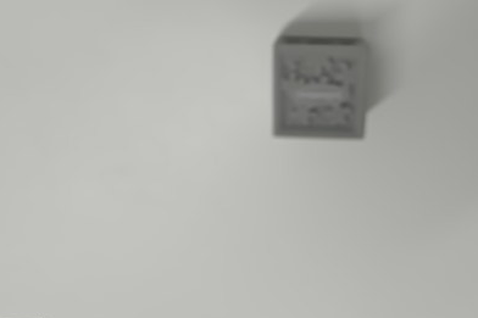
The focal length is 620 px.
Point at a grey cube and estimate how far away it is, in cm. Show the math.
Location: (318, 71)
Edges: (275, 85), (364, 88)
Size in pixels = √((364 − 275)² + (88 − 85)²) = 89 px
Actual size ≈ 5.1 cm
Distance = focal length × actual size ÷ size in pixels = 620 × 5.1 ÷ 89 = 35.5 cm
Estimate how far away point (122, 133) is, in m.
0.42
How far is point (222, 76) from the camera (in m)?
0.41
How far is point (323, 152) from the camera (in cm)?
41.9
